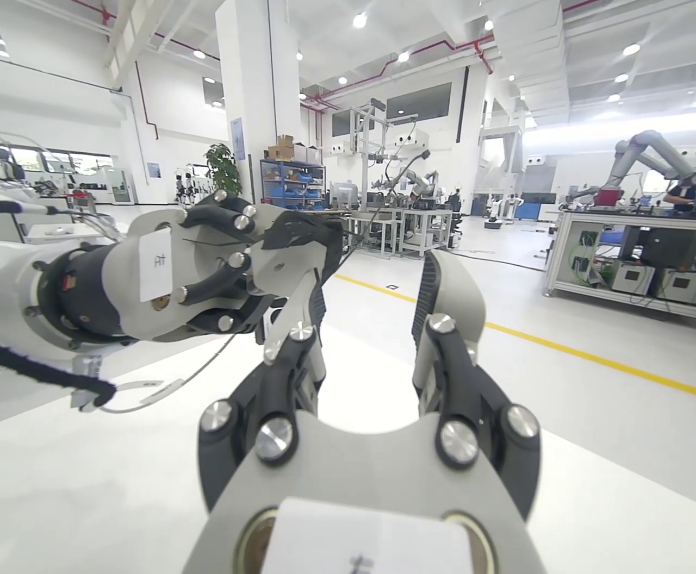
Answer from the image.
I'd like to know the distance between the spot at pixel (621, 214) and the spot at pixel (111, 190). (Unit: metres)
approx. 8.438 metres
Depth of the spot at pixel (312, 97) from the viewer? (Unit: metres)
approx. 6.602 metres
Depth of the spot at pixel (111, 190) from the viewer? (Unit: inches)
approx. 200.6 inches
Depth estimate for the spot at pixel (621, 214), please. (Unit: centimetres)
approx. 239.5 centimetres
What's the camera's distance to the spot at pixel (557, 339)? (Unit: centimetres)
approx. 183.9 centimetres
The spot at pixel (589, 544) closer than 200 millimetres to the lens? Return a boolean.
false
